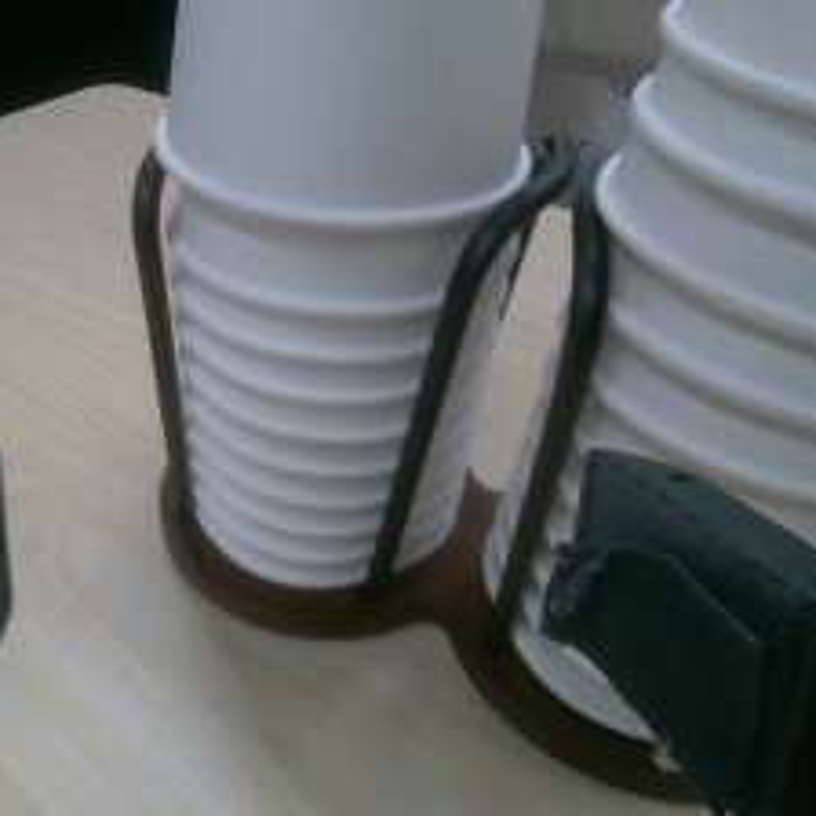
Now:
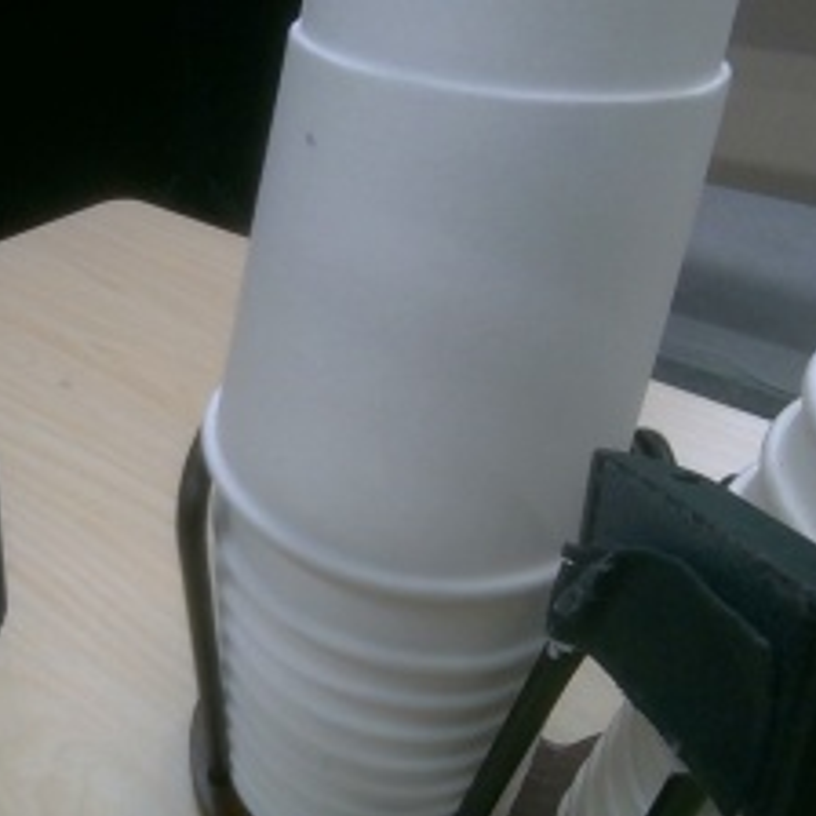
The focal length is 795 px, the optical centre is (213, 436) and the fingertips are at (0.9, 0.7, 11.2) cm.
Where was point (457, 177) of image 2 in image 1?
out of view
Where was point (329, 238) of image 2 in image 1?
out of view
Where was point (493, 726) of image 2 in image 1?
[403, 425]
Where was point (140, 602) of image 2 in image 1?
[115, 399]
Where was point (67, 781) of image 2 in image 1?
[50, 535]
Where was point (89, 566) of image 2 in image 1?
[71, 376]
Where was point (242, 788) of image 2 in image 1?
[205, 522]
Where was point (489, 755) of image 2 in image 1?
[401, 458]
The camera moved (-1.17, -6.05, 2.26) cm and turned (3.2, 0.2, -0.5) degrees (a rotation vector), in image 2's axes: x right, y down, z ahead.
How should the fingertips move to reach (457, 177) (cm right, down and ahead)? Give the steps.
Match in image 1: out of view, so can't triangulate
Depth: about 10.8 cm
Right of the camera = (x - centre x) * depth / focal length = (457 - 213) * 10.8 / 795 = 3.3 cm
Down from the camera = (y - centre y) * depth / focal length = (177 - 436) * 10.8 / 795 = -3.5 cm
Offset = (right, down, depth) - fingertips = (3.3, -3.5, 10.8) - (0.9, 0.7, 11.2) = (2.4, -4.2, -0.4) cm
Between the fingers? no
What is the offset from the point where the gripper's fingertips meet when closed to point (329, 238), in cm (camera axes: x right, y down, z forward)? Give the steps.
Match in image 1: out of view, so can't triangulate
Depth: about 12.4 cm
Right of the camera = (x - centre x) * depth / focal length = (329 - 213) * 12.4 / 795 = 1.8 cm
Down from the camera = (y - centre y) * depth / focal length = (238 - 436) * 12.4 / 795 = -3.1 cm
Offset = (right, down, depth) - fingertips = (1.8, -3.1, 12.4) - (0.9, 0.7, 11.2) = (0.9, -3.8, 1.2) cm
Between the fingers? no
